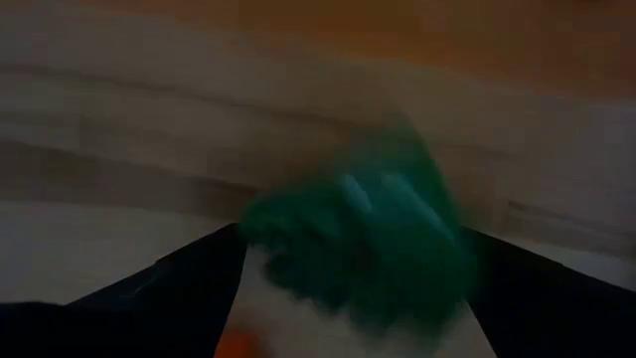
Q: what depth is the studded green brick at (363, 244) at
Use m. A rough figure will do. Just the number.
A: 0.10
